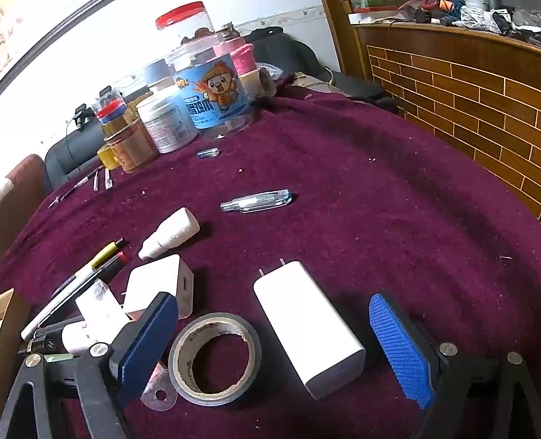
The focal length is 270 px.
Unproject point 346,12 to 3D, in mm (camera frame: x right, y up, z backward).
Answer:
(388, 1069, -1012)

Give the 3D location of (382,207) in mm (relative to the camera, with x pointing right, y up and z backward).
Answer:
(88, 10, -195)

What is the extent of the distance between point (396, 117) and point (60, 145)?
182.4 cm

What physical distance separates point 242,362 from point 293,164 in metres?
0.205

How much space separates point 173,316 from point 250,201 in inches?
5.70

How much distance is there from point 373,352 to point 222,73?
383 mm

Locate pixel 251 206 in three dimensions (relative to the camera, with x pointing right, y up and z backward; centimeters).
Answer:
(-1.7, 1.1, -23.8)

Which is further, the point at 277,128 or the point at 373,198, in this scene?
the point at 277,128

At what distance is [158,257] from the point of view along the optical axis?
231mm

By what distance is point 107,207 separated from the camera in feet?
1.195

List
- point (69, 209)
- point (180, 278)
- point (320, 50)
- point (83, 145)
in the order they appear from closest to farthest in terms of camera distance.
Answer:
point (180, 278)
point (69, 209)
point (83, 145)
point (320, 50)

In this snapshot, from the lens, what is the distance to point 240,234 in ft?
0.730

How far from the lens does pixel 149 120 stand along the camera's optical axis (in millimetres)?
396

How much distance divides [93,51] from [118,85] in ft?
1.047

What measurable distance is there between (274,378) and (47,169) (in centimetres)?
189.0

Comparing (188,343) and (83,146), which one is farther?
(83,146)

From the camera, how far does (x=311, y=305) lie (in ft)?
0.369

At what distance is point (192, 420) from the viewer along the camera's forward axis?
0.377ft

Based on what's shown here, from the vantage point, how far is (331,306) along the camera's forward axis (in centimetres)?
11.0

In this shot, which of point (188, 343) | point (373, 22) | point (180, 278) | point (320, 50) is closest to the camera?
point (188, 343)

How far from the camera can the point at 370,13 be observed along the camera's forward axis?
79.6cm

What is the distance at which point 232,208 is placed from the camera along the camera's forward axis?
0.246 meters

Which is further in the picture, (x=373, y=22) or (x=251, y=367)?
(x=373, y=22)
